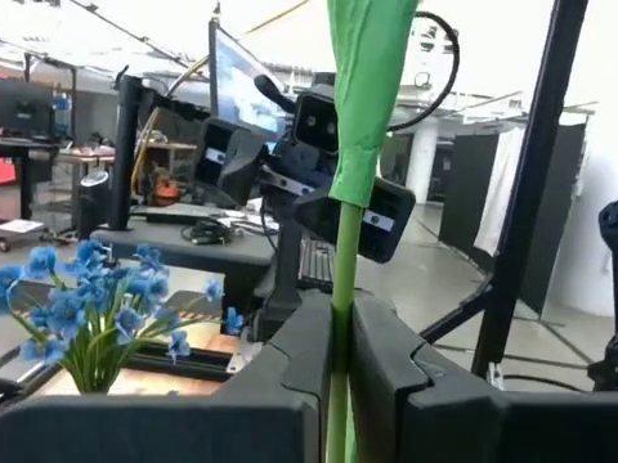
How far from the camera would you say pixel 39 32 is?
174.29 inches

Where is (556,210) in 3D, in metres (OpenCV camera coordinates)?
(2.092, -0.178, 3.571)

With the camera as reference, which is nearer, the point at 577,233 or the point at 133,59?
the point at 577,233

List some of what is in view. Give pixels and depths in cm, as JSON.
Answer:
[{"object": "broad leaf", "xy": [370, 77], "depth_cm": 8.2}]

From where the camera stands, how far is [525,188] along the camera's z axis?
65.2 centimetres

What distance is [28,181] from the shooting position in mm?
3997

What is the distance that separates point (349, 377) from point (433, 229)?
239.11 inches

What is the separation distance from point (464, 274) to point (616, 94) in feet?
7.15

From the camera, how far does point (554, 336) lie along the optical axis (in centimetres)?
343.4

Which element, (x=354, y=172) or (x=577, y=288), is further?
(x=577, y=288)

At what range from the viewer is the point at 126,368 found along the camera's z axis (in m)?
0.73

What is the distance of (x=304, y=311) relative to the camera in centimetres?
9.1

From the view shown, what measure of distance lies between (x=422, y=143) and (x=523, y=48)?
1.49 meters

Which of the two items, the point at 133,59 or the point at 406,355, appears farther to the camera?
the point at 133,59

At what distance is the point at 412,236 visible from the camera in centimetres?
604.7

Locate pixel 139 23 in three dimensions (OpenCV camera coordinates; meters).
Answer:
(-1.870, -2.292, 4.526)

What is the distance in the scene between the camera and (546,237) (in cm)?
363.2

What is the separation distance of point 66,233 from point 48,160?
0.74 metres
